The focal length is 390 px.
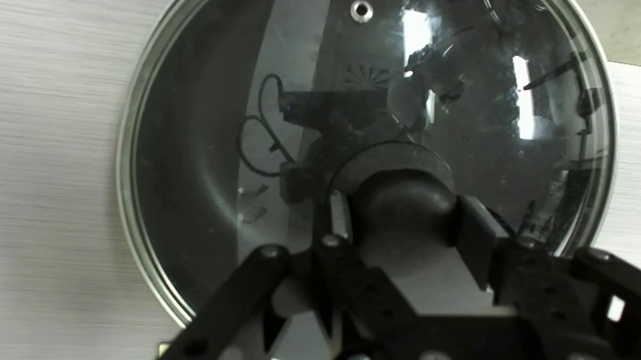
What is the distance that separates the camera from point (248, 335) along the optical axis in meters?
0.091

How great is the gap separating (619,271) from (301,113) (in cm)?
14.6

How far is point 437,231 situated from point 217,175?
0.119 metres

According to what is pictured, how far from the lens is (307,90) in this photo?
0.201 m

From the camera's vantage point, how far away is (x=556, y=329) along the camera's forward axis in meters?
0.082

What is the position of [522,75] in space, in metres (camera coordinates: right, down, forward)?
(0.104, -0.054, 0.201)

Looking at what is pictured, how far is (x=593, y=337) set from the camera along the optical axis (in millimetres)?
79

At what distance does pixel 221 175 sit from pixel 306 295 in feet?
0.375

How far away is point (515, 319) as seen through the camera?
0.096m

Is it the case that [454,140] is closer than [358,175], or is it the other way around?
[358,175]

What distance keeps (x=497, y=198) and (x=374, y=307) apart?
0.152 m

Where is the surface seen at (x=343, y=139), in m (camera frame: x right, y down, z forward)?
(0.012, -0.021, 0.202)

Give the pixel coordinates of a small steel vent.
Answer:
(362, 10)

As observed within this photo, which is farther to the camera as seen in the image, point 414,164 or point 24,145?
point 24,145

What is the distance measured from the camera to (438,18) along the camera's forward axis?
7.63 inches

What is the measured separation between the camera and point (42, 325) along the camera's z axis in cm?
33.3

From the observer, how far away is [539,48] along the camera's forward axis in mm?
199

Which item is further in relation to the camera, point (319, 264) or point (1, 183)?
point (1, 183)
